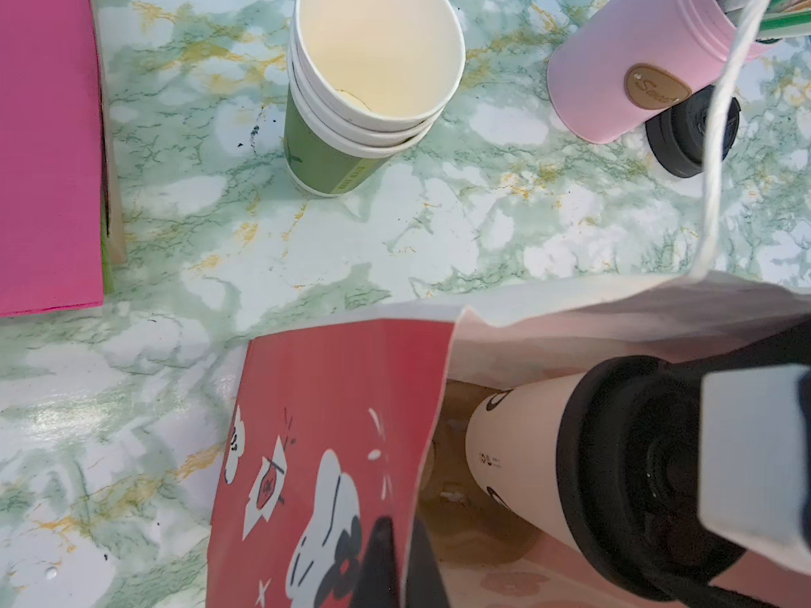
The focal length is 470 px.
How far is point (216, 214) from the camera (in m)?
0.329
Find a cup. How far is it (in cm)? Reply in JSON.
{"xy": [377, 37], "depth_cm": 26.3}
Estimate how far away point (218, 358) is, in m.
0.312
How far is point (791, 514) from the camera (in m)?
0.079
